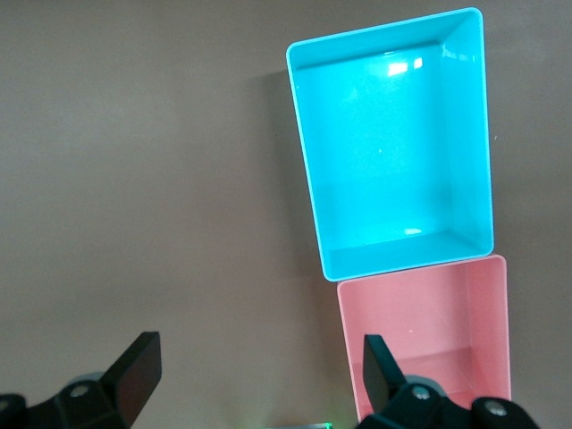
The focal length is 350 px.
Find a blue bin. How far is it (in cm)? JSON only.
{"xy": [390, 97], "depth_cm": 52.6}
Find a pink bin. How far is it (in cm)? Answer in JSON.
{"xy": [440, 316], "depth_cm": 60.8}
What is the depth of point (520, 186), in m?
0.553
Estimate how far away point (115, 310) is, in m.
0.614
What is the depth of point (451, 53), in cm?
47.6
